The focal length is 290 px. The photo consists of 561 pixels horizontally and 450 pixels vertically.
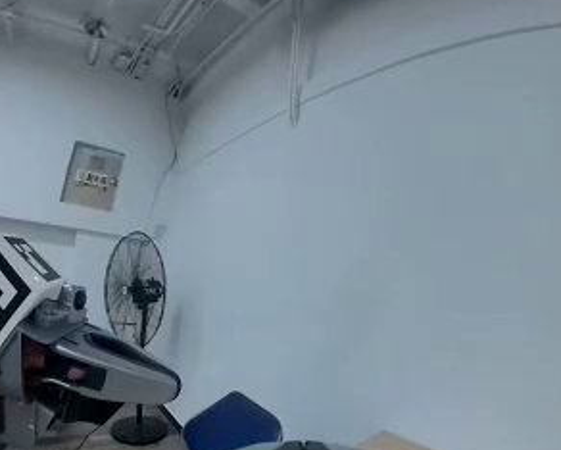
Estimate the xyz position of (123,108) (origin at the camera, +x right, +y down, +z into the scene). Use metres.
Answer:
(-1.480, -1.158, 2.686)

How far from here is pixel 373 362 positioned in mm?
845

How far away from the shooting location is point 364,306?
36.96 inches

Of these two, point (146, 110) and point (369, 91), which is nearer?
point (369, 91)

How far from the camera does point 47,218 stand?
2.202 m

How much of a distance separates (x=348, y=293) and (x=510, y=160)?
67.8 cm

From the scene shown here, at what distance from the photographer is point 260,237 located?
4.933 ft

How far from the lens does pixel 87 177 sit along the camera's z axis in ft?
8.031

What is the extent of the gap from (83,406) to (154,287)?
1818mm

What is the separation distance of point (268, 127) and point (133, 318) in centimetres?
168.9

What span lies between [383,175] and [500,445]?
93.8 cm

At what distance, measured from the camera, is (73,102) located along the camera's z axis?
2.420 m

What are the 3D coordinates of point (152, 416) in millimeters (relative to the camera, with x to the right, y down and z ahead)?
(-1075, 1460, 1907)

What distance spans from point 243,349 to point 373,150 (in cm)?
110.7

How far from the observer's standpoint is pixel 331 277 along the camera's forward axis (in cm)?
108.5

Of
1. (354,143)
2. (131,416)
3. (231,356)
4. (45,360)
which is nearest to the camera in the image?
(45,360)

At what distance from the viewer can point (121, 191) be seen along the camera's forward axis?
2.614 meters

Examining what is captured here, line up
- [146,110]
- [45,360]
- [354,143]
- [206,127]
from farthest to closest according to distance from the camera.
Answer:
[146,110], [206,127], [354,143], [45,360]

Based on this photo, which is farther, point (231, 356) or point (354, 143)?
point (231, 356)

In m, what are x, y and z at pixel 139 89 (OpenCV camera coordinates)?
(-1.378, -1.377, 2.781)

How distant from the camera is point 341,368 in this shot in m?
0.931

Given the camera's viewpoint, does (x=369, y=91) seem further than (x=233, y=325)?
No

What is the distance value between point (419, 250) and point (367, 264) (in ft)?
0.635
